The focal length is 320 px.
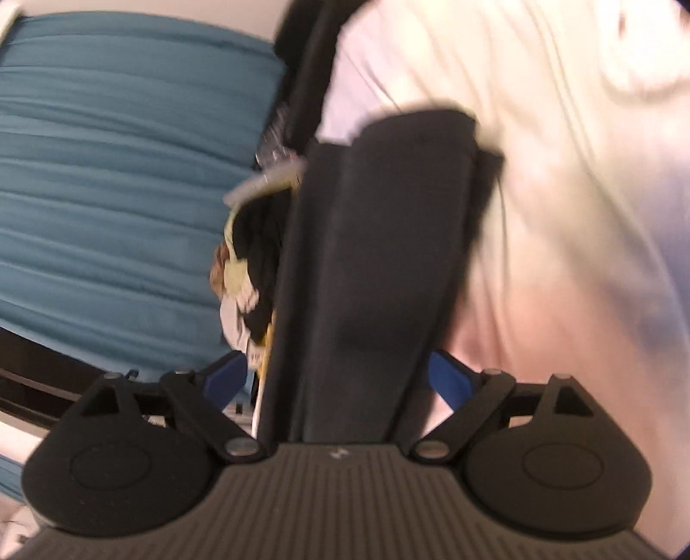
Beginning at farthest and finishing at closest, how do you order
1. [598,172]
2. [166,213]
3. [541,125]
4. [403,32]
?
[166,213]
[403,32]
[541,125]
[598,172]

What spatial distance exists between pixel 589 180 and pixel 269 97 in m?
1.569

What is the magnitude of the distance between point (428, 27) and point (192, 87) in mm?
1382

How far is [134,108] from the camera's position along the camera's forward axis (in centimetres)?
107.9

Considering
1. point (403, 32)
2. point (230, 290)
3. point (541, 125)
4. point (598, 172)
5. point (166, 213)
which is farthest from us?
point (166, 213)

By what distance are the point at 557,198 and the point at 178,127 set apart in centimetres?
150.3

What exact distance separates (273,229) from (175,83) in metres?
0.954

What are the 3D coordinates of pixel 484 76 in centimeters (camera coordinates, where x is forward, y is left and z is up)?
(18.2, -10.4, 14.9)

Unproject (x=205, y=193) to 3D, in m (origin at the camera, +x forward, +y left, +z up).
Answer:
(1.316, 0.609, 0.396)

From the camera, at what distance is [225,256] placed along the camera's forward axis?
128.2cm

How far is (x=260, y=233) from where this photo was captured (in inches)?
39.42

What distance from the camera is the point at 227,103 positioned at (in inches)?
50.17

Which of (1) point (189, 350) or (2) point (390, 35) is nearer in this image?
(2) point (390, 35)

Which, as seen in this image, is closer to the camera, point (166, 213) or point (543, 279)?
point (543, 279)

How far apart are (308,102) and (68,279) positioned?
128.5 cm

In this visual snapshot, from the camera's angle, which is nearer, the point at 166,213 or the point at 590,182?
the point at 590,182

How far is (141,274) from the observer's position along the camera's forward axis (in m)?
1.249

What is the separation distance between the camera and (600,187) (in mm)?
114

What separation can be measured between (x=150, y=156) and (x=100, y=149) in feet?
0.859

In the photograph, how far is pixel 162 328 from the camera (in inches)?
52.08

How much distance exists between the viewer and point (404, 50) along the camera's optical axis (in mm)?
279

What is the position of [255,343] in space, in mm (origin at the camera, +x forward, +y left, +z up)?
(1100, 304, -220)

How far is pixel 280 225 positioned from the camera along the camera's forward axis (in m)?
0.996
